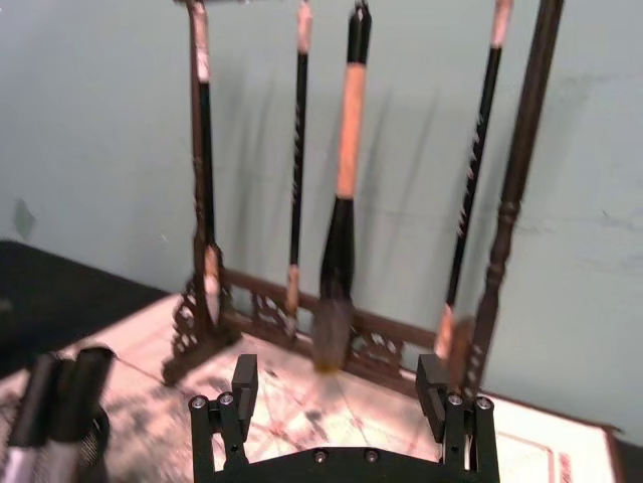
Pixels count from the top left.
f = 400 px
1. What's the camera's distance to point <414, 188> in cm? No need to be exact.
about 37 centimeters
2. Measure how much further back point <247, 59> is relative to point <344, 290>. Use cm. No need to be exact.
about 13 centimeters
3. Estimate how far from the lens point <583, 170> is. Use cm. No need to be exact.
about 31 centimeters
